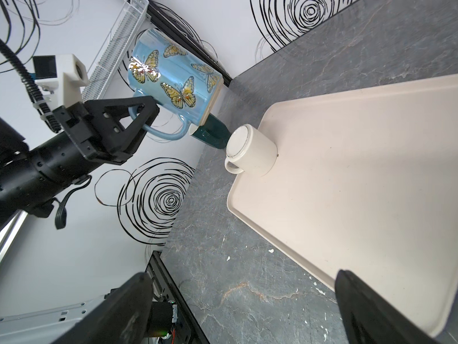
Q: If the screen darkens row by row starting at the bottom, which of the blue butterfly mug at 169,75 or the white mug at 252,152 goes dark first?
A: the white mug
Q: Coming at the handle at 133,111 from the side opposite the gripper: is that from the left or right in the image?
A: left
Q: If the camera panned left, would the handle's distance from the centre of the view grow?
A: no
Q: If you subtract the horizontal image position of the blue butterfly mug at 169,75 from that of the white mug at 252,152, measured from the left edge, is the result positive?
A: yes
Q: If the gripper pulled the blue butterfly mug at 169,75 sideways toward itself, which way would the blue butterfly mug at 169,75 slide, right or left, from the camera's view?
A: right
